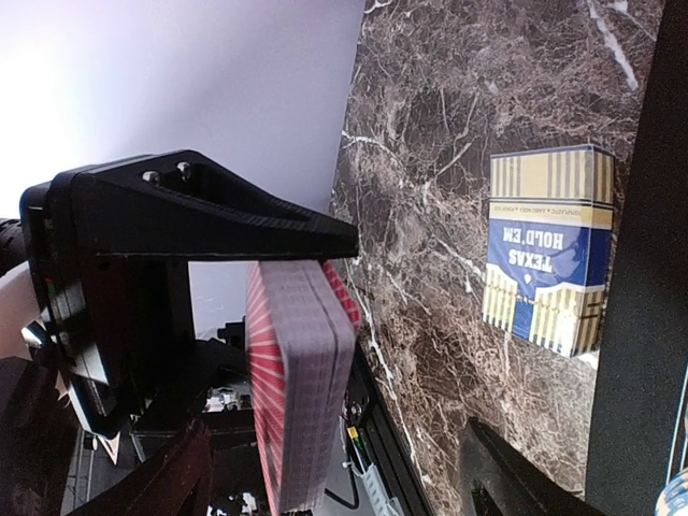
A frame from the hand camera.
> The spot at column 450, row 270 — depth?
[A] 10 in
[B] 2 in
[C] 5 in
A
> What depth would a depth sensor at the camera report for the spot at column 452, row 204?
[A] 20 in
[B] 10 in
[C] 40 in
B
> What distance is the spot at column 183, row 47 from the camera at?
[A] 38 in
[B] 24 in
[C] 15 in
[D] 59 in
C
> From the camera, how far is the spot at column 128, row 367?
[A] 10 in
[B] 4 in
B
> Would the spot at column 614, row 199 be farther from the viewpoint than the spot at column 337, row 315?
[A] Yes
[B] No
A
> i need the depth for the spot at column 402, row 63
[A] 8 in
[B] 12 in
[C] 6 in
B
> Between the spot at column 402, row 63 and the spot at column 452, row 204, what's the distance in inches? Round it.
6 in
